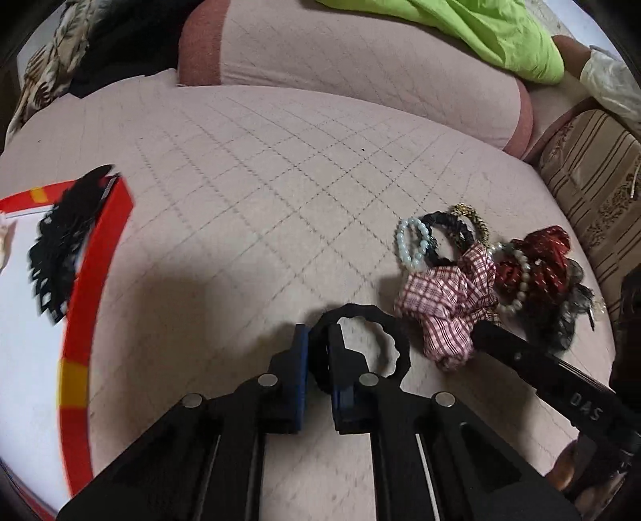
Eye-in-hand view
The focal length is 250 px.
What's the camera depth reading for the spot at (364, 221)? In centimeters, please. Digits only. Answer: 18.2
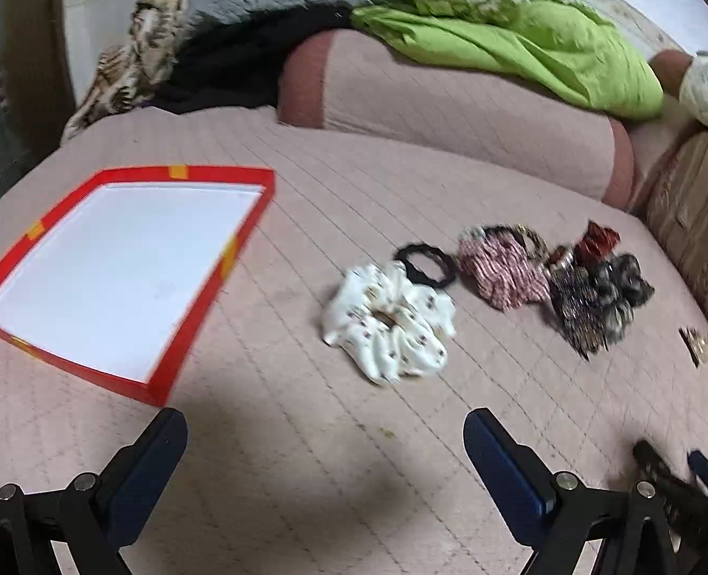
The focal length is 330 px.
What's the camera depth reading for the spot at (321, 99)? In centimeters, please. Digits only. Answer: 54.3
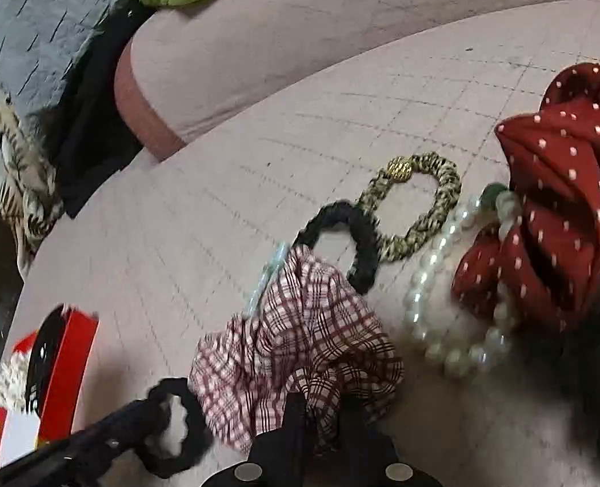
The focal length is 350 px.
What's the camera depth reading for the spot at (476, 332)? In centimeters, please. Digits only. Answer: 11.5
